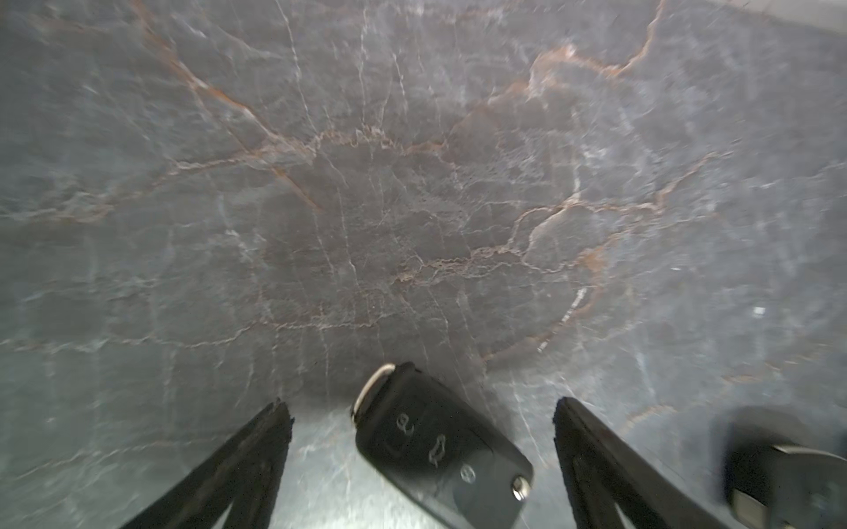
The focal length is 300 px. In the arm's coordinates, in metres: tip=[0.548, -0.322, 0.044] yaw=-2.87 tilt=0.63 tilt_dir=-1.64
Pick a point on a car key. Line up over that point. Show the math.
Car key: pixel (440, 452)
Where the gripper would land: (421, 418)
Offset right in the picture ≈ 0.007 m
Offset up in the picture ≈ -0.010 m
Picture right, in the arm's axes = (cos(yaw), sin(yaw)) = (cos(-2.87), sin(-2.87)) = (-0.963, -0.268)
Picture up, in the arm's axes = (-sin(yaw), cos(yaw)) = (0.268, -0.963)
Move = offset right × picture right + offset up × picture up = 0.007 × (-0.963, -0.268) + (-0.010) × (0.268, -0.963) = (-0.009, 0.008) m
Goal = tip + move = (0.548, -0.322) + (-0.009, 0.008) = (0.539, -0.314) m
Distance to move = √((-0.009)² + 0.008²) = 0.012 m
Lined up to begin with (within 0.02 m)? 0.012 < 0.02, so yes
